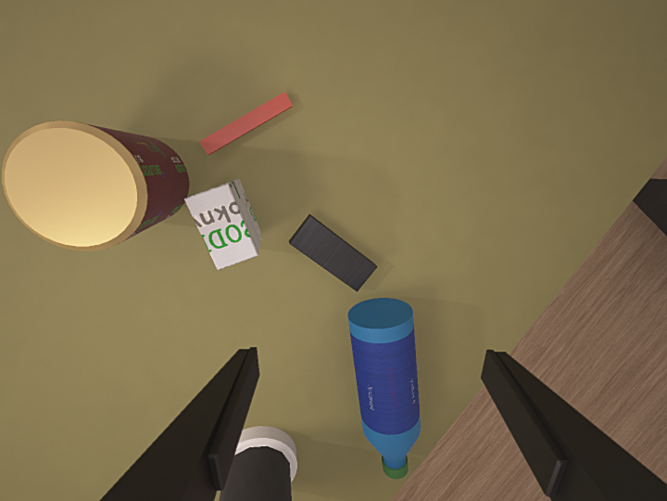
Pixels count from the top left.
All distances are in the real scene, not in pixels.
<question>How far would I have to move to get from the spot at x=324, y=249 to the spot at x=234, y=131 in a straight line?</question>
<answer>13 cm</answer>
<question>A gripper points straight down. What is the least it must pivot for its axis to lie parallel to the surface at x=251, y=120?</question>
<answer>90°</answer>
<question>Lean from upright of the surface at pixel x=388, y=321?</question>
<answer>0°</answer>
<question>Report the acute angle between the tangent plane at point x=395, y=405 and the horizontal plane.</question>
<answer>5°</answer>
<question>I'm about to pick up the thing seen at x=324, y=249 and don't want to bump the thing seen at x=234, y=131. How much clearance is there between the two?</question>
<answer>9 cm</answer>
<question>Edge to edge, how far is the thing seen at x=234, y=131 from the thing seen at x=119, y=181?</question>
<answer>2 cm</answer>
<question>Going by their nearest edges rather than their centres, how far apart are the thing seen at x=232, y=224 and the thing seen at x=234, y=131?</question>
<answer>3 cm</answer>
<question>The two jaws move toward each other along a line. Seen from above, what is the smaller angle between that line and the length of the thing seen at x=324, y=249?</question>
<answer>39°</answer>
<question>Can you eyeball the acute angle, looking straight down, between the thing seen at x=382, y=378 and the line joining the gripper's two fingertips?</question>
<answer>82°</answer>
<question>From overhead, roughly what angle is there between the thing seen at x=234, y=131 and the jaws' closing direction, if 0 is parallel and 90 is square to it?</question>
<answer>29°</answer>
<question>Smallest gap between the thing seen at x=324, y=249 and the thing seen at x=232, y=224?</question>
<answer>3 cm</answer>
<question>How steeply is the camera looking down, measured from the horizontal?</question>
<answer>72°</answer>
